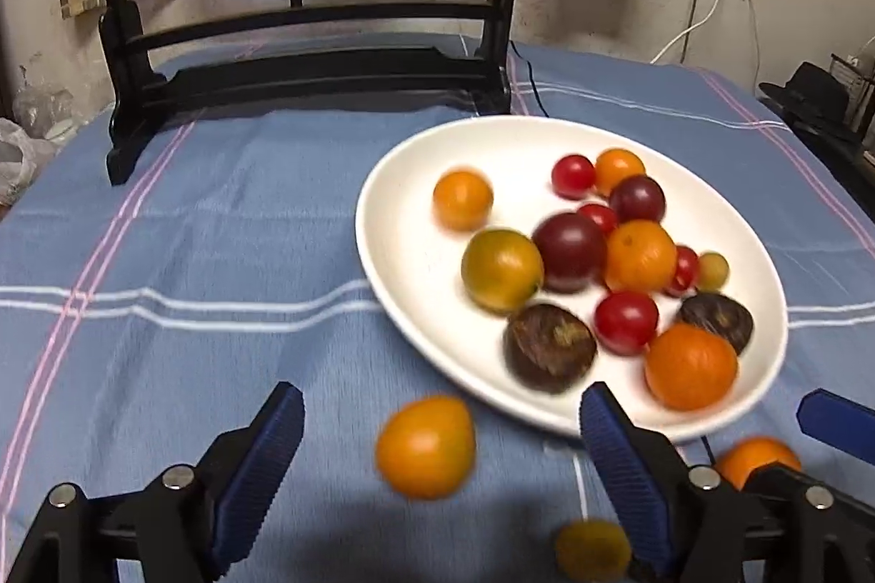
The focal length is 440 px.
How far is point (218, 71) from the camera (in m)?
0.323
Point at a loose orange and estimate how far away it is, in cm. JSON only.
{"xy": [424, 448], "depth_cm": 14.3}
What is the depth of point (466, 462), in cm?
14.8
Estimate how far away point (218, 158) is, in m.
0.312
